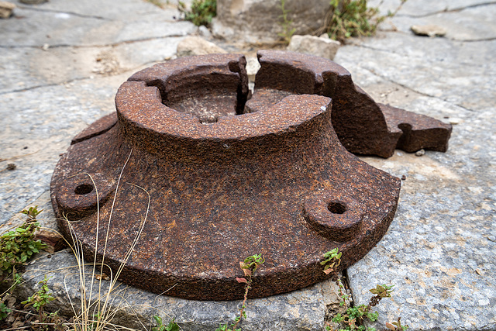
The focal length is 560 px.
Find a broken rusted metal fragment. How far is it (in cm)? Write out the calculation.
Location: (218, 184)
Opposite edges: (54, 175), (398, 194)
Apparent size = √((398 − 54)² + (194 − 175)²) = 345 px
True size ≈ 44.0 cm
Depth = focal length × true size ÷ apparent size = 560 × 44.0 ÷ 345 = 71.4 cm
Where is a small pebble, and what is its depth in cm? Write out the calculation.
Location: (428, 30)
Opposite edges: (410, 28), (446, 31)
Apparent size = √((446 − 410)² + (31 − 28)²) = 36 px
True size ≈ 10.6 cm
Depth = focal length × true size ÷ apparent size = 560 × 10.6 ÷ 36 = 164.9 cm
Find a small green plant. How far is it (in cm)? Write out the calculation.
Location: (40, 299)
Opposite edges: (39, 319), (46, 275)
Apparent size = √((46 − 39)² + (319 − 275)²) = 45 px
True size ≈ 5.4 cm
Depth = focal length × true size ÷ apparent size = 560 × 5.4 ÷ 45 = 67.2 cm
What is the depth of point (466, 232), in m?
0.771
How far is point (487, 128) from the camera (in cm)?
103.9
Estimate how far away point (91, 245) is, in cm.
69.0
